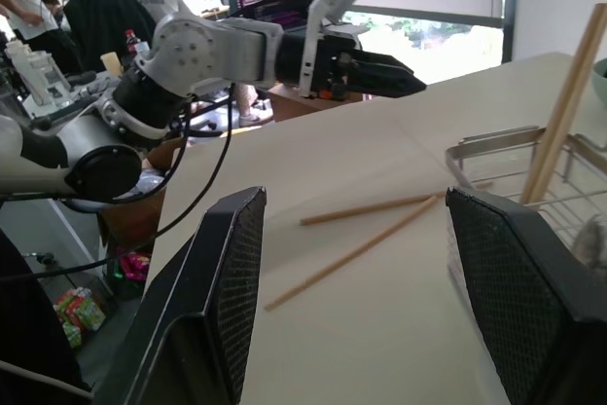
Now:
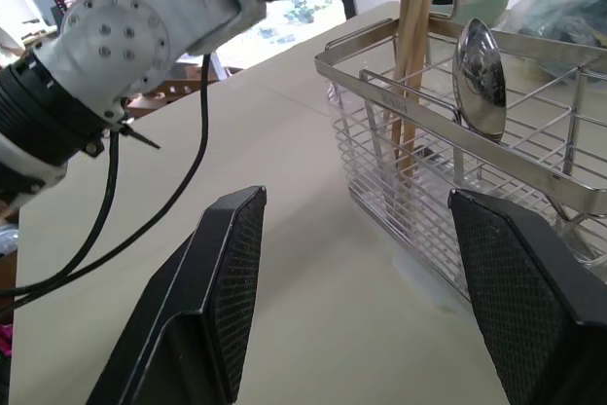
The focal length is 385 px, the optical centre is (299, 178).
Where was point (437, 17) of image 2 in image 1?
[588, 142]
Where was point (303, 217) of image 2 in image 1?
[395, 276]
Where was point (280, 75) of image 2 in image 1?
[415, 113]
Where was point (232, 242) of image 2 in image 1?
on the gripper
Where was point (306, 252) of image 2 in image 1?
[389, 314]
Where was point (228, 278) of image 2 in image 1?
on the gripper
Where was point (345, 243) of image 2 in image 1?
[428, 319]
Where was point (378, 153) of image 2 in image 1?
hidden
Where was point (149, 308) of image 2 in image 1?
on the gripper
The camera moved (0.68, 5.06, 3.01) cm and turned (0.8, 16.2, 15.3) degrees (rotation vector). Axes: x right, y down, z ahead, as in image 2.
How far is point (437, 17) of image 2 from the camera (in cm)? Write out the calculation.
Match in image 1: (588, 142)
Lens distortion: small
With the camera's turn undone = (588, 142) rotated by (-0.8, -16.2, -15.3) degrees = (430, 101)
Disparity in y = 101 - 17 = 84 px
Pixels from centre = 101 - 178 = -77 px
Depth = (focal length · move down - pixels from centre · move ahead) / disparity = (385 · 5.06 - (-77) · 3.01) / 84 = (1948.1 - (-231.77)) / 84 = 2179.87 / 84 = 26.0 cm
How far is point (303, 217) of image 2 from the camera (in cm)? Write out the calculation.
Match in image 1: (395, 276)
Lens distortion: small
With the camera's turn undone = (395, 276) rotated by (-0.8, -16.2, -15.3) degrees = (308, 264)
Disparity in y = 264 - 217 = 47 px
Pixels from centre = 264 - 178 = 86 px
Depth = (focal length · move down - pixels from centre · move ahead) / disparity = (385 · 5.06 - 86 · 3.01) / 47 = (1948.1 - 258.86) / 47 = 1689.24 / 47 = 35.9 cm
